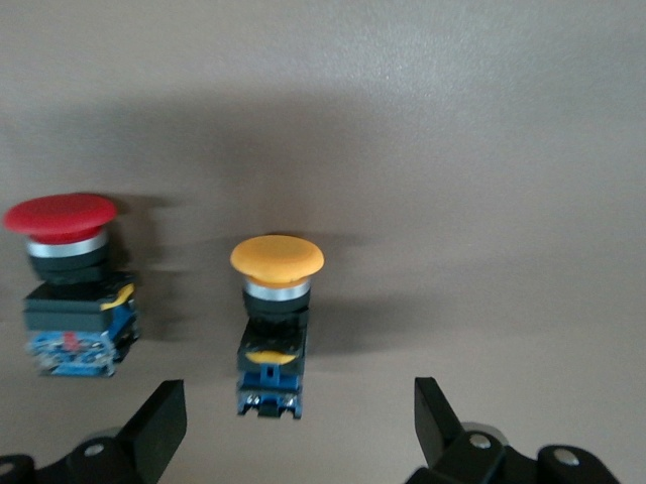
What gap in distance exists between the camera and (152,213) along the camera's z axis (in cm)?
18.2

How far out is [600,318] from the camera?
204 mm

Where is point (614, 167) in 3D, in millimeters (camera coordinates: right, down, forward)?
(132, -35, 177)

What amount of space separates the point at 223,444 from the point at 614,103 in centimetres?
26.5

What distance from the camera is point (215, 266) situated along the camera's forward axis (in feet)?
0.631

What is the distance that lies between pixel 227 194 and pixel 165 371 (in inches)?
4.21

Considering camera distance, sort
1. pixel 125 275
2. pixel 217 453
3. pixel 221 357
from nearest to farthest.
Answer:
pixel 125 275 → pixel 221 357 → pixel 217 453

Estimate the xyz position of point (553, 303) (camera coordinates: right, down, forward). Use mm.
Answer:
(118, 31, 201)

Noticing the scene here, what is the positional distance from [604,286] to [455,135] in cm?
11.3

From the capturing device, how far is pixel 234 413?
0.222 metres

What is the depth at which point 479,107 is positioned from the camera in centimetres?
16.8

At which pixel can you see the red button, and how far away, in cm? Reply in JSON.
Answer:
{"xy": [70, 283], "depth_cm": 16.4}

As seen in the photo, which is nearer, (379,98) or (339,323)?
(379,98)

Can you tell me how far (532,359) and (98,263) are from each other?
22.3 centimetres

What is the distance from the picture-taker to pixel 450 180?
0.179 m

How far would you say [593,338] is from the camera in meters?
0.208

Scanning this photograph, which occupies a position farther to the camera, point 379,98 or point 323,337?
point 323,337

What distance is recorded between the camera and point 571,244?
19.0 cm
